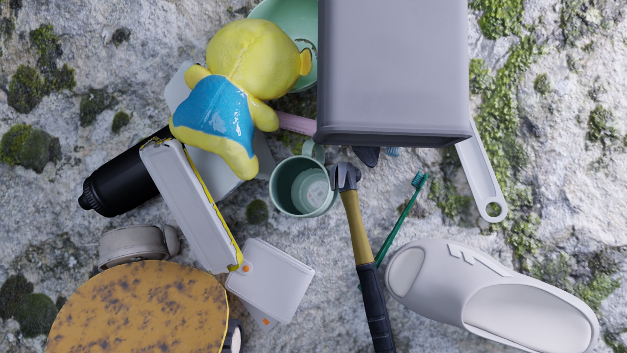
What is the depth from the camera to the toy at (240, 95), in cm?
59.7
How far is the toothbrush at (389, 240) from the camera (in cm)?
63.8
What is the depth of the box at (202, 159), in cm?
69.5
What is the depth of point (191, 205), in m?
0.608
